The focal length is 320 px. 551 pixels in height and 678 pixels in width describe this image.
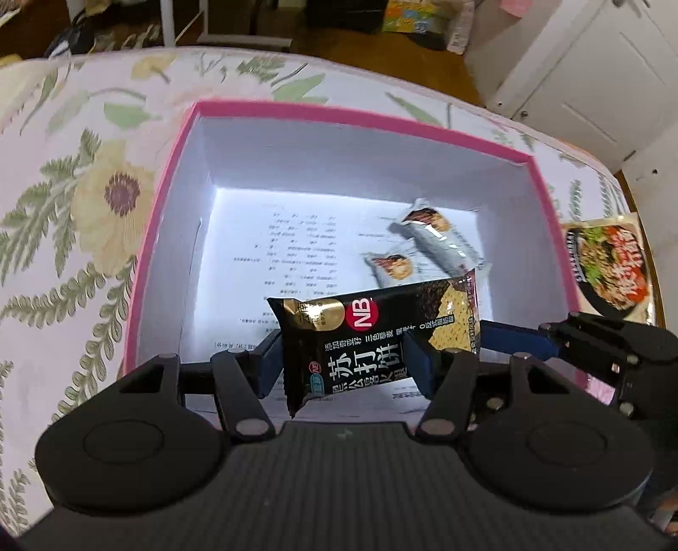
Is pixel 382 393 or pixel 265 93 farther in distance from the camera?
pixel 265 93

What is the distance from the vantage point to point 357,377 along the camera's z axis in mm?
148

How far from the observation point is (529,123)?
1186 millimetres

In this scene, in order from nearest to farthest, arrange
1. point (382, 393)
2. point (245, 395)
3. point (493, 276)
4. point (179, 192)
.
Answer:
point (245, 395)
point (179, 192)
point (382, 393)
point (493, 276)

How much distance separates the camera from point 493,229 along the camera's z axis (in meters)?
0.299

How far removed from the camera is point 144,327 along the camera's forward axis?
143 mm

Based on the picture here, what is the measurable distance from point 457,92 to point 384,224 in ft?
4.019

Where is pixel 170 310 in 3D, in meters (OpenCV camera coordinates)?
(-0.114, 0.032, 0.189)

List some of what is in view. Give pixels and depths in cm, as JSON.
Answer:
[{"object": "pink box", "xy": [170, 178], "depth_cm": 16.9}, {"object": "black cracker packet", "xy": [373, 335], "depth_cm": 15.1}]

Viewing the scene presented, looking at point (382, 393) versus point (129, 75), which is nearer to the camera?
point (382, 393)

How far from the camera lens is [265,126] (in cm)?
21.5

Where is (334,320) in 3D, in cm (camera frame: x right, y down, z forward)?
(-0.4, 2.7, 14.6)

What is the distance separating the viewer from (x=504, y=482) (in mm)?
41

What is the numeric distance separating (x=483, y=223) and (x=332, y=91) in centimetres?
24.7

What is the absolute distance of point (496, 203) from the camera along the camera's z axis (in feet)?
0.962

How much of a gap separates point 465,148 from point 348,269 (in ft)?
0.470

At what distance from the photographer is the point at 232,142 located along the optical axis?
227mm

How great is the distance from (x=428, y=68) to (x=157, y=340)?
4.873 ft
